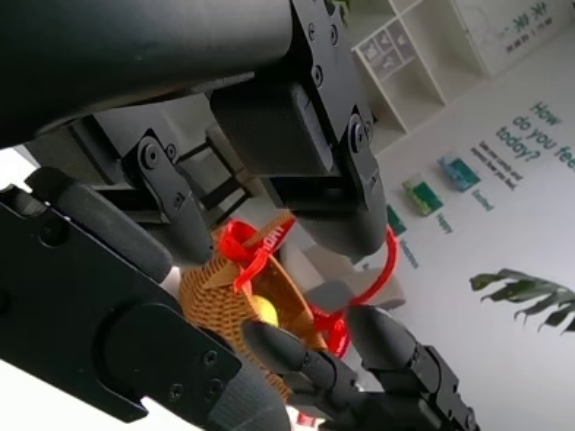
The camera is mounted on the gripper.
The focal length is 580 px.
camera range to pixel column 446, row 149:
380 centimeters
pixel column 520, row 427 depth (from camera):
258 centimeters
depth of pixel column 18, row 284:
9 centimeters
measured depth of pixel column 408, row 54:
389 centimeters
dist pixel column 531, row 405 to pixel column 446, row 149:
175 centimeters
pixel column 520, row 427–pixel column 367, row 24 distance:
253 centimeters
